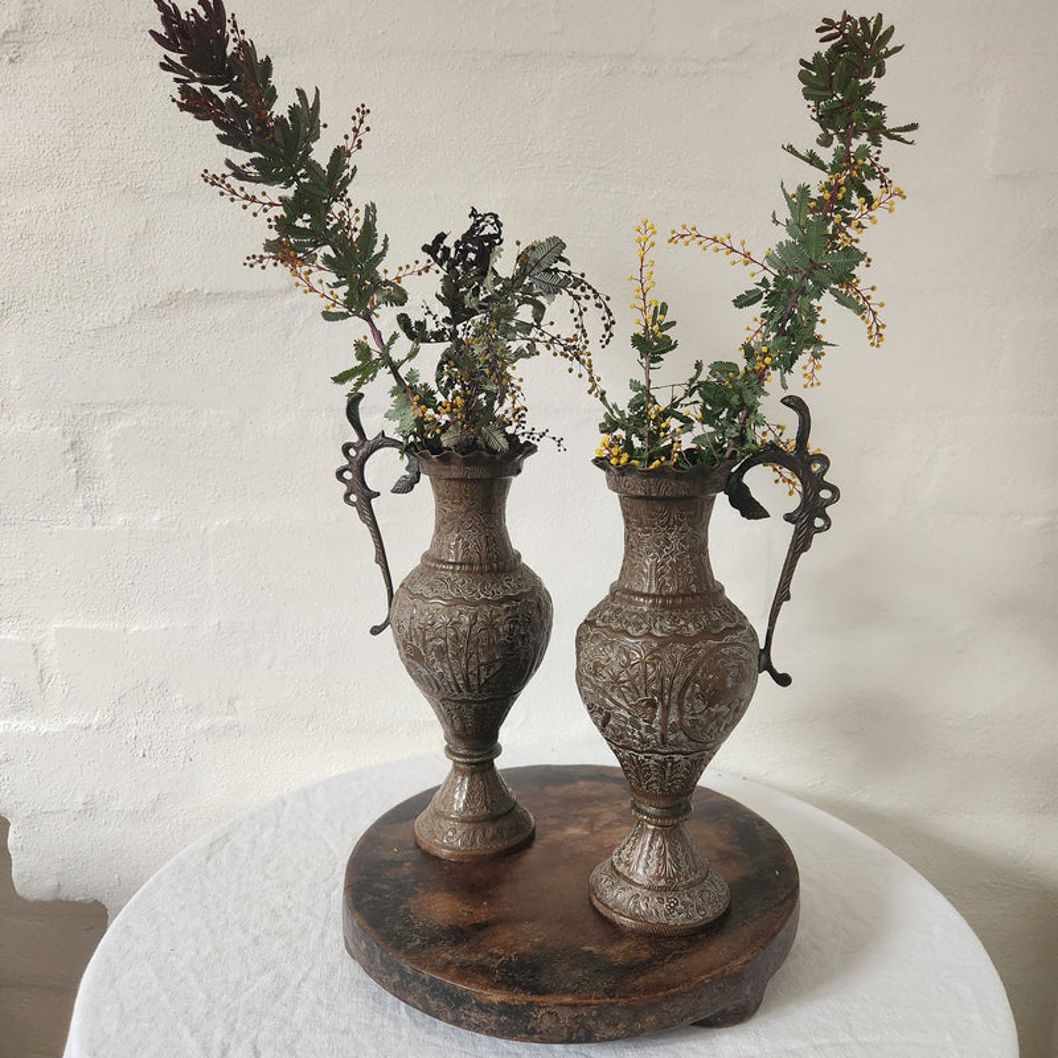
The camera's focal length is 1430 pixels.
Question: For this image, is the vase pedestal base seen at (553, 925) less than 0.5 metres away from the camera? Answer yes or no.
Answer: No

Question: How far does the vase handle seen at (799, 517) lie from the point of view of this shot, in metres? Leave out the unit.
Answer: 0.840

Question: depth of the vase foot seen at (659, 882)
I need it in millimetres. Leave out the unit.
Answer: 840

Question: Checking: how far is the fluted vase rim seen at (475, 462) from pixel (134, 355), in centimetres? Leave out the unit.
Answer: 35.4

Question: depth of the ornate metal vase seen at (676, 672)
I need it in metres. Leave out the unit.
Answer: 0.795

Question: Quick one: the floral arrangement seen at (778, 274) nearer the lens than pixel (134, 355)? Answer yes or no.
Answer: Yes

